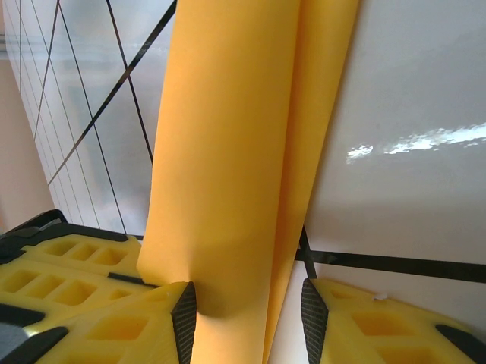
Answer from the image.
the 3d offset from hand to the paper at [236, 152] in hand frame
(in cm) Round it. Left by 0 cm, up by 4 cm and forward by 1 cm.
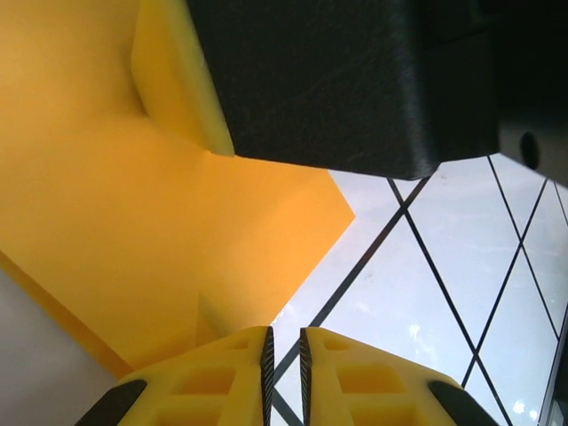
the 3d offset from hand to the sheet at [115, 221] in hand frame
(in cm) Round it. Left by 4 cm, up by 3 cm and forward by 1 cm.
